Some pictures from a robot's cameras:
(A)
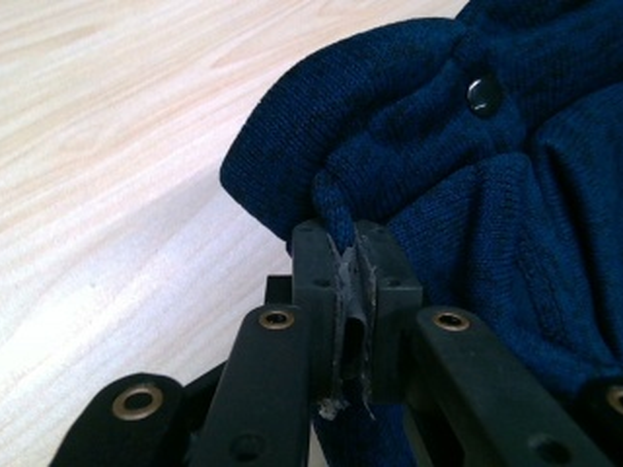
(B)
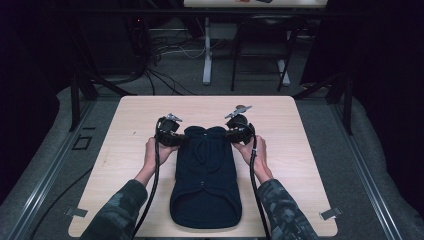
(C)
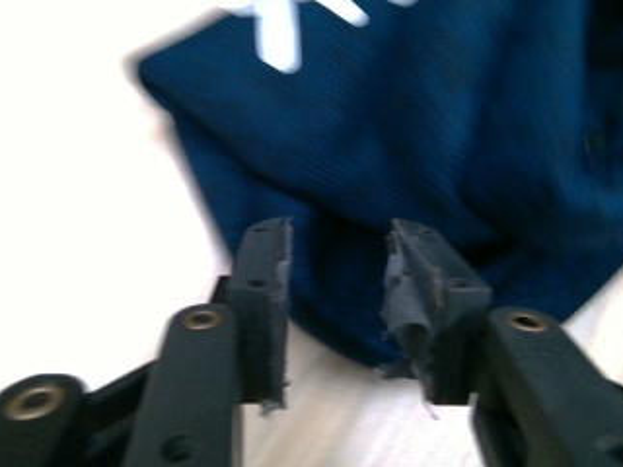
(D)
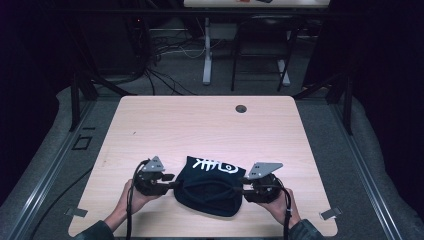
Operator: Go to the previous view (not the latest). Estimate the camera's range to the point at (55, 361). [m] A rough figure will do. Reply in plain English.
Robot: Depth: 0.14 metres.
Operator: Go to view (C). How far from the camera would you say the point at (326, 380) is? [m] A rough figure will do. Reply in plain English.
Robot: 0.15 metres or so.
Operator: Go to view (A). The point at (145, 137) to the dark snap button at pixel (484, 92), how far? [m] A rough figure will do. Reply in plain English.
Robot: The distance is about 0.15 metres.
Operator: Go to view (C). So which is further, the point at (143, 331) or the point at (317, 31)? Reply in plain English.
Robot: The more distant is the point at (317, 31).
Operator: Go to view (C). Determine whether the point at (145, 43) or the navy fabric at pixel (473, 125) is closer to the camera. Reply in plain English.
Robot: The navy fabric at pixel (473, 125), I think.
